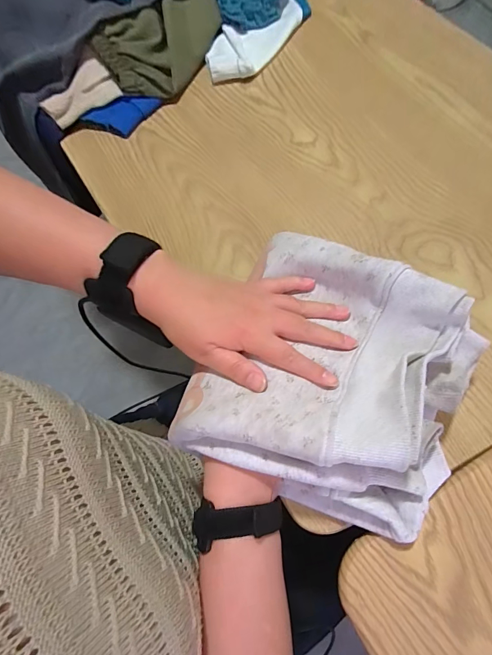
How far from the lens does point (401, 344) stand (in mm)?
276

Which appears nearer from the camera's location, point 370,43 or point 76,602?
point 76,602

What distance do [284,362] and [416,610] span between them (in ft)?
0.709

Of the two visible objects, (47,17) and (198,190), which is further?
(47,17)

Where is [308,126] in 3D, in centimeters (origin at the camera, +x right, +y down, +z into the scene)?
(9.4, -25.7, 51.0)

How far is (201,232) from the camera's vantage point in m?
0.454

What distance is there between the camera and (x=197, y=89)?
1.923ft

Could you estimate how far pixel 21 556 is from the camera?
0.170 meters

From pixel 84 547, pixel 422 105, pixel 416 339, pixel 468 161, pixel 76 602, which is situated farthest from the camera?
pixel 422 105

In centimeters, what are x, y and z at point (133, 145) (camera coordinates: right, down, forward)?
(-13.5, -22.9, 55.3)

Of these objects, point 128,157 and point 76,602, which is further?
point 128,157

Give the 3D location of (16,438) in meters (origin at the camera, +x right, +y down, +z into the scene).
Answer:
(-0.119, 0.064, 0.209)

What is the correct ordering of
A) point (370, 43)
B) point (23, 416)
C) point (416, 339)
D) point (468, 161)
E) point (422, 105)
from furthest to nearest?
point (370, 43) > point (422, 105) > point (468, 161) > point (416, 339) > point (23, 416)

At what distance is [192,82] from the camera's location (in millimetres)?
587

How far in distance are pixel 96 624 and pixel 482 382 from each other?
1.120ft

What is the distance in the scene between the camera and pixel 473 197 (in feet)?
1.321

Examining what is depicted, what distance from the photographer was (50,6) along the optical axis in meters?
0.612

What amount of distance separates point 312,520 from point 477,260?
1.070ft

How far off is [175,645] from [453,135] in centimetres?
59.5

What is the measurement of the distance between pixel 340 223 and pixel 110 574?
15.48 inches

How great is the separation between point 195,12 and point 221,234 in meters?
0.366

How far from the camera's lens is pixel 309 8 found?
635mm

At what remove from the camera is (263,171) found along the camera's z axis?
19.29 inches
